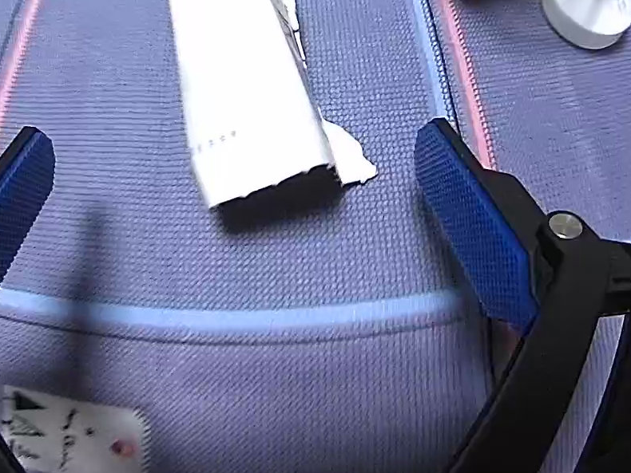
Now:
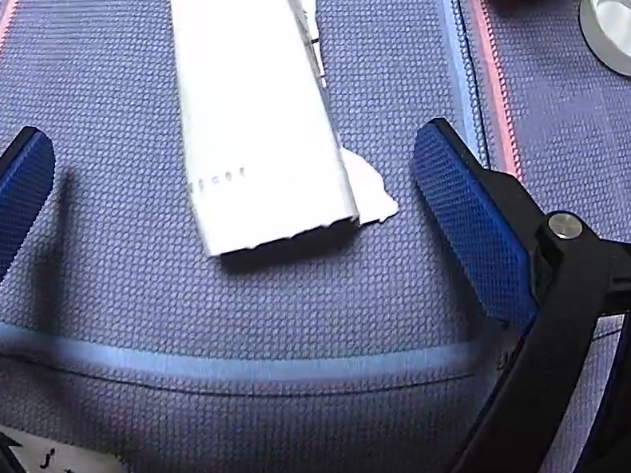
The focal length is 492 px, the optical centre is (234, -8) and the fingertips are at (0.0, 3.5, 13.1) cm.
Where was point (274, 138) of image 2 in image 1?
[258, 105]
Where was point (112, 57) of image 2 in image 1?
[122, 58]
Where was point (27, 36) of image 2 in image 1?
[45, 45]
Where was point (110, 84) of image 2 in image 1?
[121, 80]
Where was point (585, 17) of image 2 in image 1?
[545, 0]
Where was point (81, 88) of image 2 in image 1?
[96, 85]
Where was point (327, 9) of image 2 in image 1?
[307, 5]
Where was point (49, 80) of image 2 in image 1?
[66, 81]
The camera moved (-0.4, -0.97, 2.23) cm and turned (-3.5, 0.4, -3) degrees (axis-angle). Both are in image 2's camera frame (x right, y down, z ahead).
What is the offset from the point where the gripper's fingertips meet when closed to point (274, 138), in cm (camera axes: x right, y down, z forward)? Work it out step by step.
Match in image 1: (258, 105)
Lens distortion: small
Corrected for the turn = (258, 105) rotated by (3.5, -0.4, 3) degrees = (249, 75)
Shift in y = 75 - 138 = -63 px
Pixels from centre = 75 - (-8) = 83 px
Depth = (focal length · move down - pixels from centre · move ahead) / shift = (492 · (-0.97) - 83 · 2.23) / (-63) = (-477.24 - 185.09) / (-63) = -662.33 / (-63) = 10.5 cm
Right of the camera = (x - centre x) · depth / focal length = (274 - 234) · 10.5 / 492 = 0.9 cm
Down from the camera = (y - centre y) · depth / focal length = (138 - (-8)) · 10.5 / 492 = 3.1 cm
Offset = (right, down, depth) - fingertips = (0.9, 3.1, 10.5) - (0.0, 3.5, 13.1) = (0.9, -0.4, -2.6) cm
Would closing now pinch that exact spot? yes
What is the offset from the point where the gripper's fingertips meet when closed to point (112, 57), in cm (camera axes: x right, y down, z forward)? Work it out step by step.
Match in image 1: (122, 58)
Lens distortion: small
Corrected for the turn = (122, 58) rotated by (3.5, -0.4, 3) degrees = (117, 22)
Shift in y = 22 - 57 = -35 px
Pixels from centre = 22 - (-8) = 30 px
Depth = (focal length · move down - pixels from centre · move ahead) / shift = (492 · (-0.97) - 30 · 2.23) / (-35) = (-477.24 - 66.9) / (-35) = -544.14 / (-35) = 15.5 cm
Right of the camera ≈ -4.0 cm
Down from the camera ≈ 2.1 cm
Offset = (right, down, depth) - fingertips = (-4.0, 2.1, 15.5) - (0.0, 3.5, 13.1) = (-4.0, -1.4, 2.4) cm
Would closing now pinch that exact spot? no
